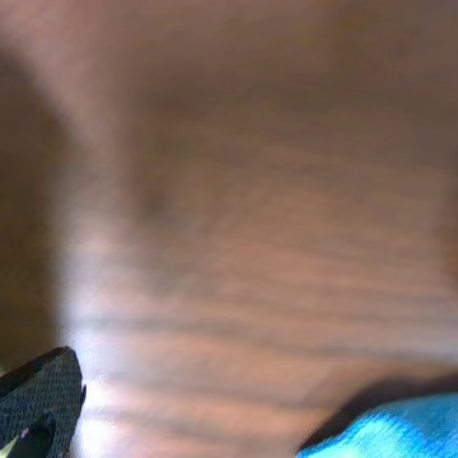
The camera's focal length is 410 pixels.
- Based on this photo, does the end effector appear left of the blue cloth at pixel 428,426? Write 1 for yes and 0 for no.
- 1
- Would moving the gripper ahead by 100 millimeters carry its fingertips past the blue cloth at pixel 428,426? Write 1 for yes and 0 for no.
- 1
